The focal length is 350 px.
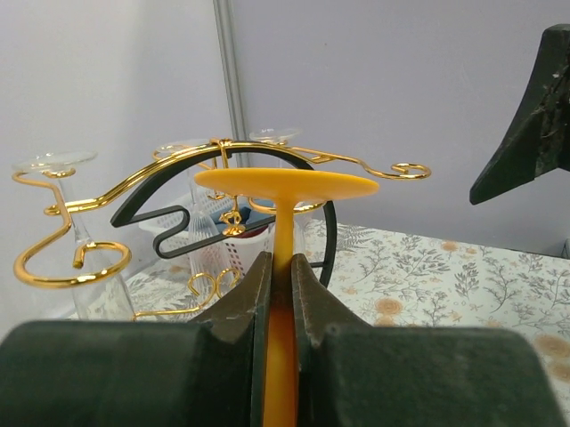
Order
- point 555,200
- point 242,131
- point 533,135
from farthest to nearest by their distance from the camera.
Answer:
point 242,131
point 555,200
point 533,135

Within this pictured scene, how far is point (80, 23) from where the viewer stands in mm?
549

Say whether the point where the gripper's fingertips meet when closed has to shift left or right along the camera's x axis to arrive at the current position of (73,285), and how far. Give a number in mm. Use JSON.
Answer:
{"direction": "left", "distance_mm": 89}

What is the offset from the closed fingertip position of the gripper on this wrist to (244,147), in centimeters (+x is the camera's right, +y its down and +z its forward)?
(-3.4, -8.1, 15.8)

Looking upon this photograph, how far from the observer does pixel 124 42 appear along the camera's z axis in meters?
0.616

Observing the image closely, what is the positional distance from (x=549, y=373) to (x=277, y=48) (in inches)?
29.79

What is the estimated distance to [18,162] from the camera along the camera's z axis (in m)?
0.504

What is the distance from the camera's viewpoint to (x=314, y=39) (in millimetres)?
733

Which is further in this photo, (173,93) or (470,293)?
(173,93)

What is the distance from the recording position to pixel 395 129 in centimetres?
72.1

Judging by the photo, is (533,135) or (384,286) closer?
(533,135)

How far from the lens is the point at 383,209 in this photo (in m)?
0.802

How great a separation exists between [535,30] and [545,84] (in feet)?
1.503

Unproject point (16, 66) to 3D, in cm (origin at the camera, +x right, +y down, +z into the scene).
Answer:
(-38.4, -21.6, 48.6)

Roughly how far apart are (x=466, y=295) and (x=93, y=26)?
29.06 inches

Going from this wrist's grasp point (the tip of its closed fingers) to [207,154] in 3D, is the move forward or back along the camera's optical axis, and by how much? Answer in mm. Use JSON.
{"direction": "forward", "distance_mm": 138}

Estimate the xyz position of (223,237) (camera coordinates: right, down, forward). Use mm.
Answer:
(-60, 19, 327)

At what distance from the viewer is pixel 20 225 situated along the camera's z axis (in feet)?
1.704

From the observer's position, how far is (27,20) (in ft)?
1.604

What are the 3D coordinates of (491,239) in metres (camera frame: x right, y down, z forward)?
(0.421, 0.045, 0.708)

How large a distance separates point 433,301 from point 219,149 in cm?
40.4

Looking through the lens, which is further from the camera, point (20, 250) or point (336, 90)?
point (336, 90)

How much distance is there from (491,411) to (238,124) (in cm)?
92.1

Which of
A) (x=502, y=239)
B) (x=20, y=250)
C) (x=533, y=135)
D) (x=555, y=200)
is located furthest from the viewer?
(x=502, y=239)

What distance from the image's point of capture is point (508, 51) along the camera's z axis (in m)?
0.579

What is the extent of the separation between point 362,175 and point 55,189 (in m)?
0.631

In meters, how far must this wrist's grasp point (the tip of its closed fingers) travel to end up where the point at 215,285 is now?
0.268
